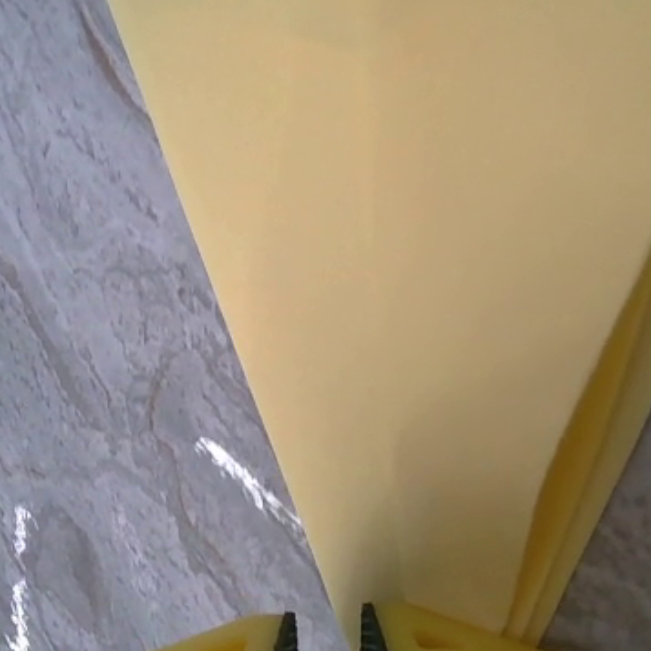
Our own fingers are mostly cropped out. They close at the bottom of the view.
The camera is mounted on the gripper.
Operator: To get the tool pointing straight at the yellow paper sheet at column 464, row 203, which way do I go and by how much?
Robot: 0.5 inches to the right and 2.2 inches up
Operator: If I'm looking through this camera, how far away is the yellow paper sheet at column 464, row 203?
Robot: 2.8 inches
